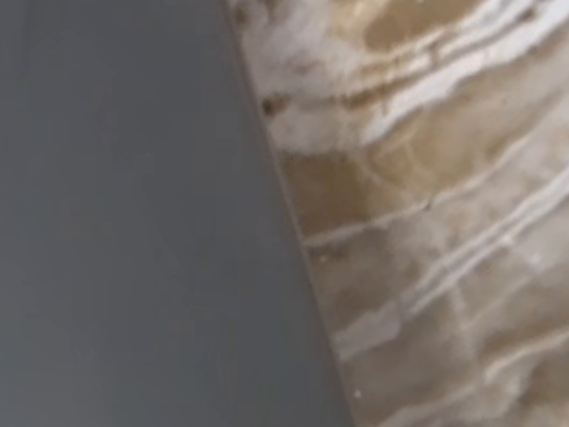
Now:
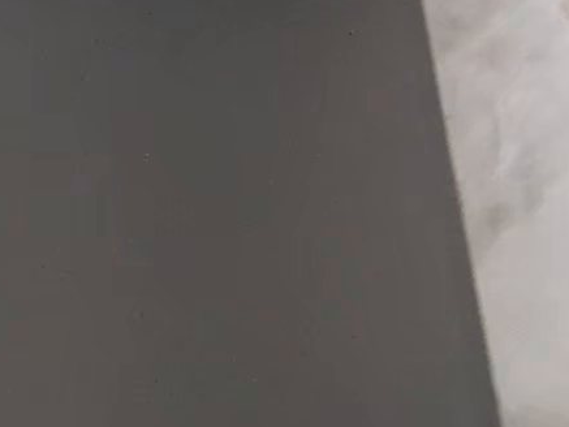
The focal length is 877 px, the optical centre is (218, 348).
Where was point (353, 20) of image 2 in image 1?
out of view
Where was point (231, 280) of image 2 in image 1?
out of view
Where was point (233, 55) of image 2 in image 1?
out of view
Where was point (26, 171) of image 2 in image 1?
out of view
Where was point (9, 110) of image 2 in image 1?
out of view
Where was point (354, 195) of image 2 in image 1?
out of view
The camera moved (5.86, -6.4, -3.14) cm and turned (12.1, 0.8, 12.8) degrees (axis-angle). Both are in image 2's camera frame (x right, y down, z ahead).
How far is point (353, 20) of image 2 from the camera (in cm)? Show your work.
Match in image 1: out of view, so can't triangulate
Depth by eye ≈ 11.6 cm
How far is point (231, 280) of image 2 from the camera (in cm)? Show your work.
Match in image 1: out of view, so can't triangulate
Depth by eye ≈ 10.4 cm
